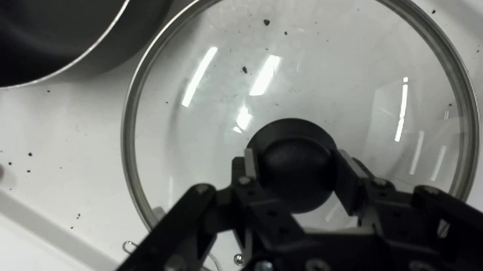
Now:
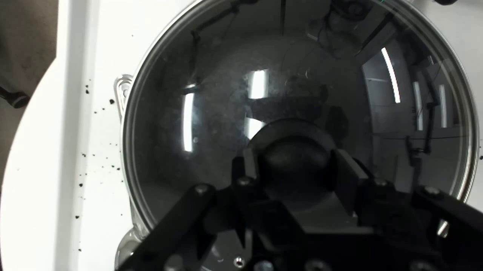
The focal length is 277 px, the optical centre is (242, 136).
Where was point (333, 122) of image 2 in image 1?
out of view
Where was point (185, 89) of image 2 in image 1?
out of view
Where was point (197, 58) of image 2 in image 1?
out of view
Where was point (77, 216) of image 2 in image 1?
out of view
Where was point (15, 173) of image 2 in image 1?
out of view
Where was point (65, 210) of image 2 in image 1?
out of view
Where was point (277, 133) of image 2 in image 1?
moved
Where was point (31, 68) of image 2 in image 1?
out of view
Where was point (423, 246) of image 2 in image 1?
on the gripper
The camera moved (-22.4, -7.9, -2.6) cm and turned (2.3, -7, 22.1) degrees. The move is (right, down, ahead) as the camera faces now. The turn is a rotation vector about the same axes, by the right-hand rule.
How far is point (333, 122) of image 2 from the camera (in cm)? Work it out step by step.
Same point in image 1: out of view, so can't triangulate
Estimated depth ≈ 20.8 cm
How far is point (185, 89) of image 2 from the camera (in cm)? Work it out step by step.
Same point in image 1: out of view, so can't triangulate
Estimated depth ≈ 21.5 cm
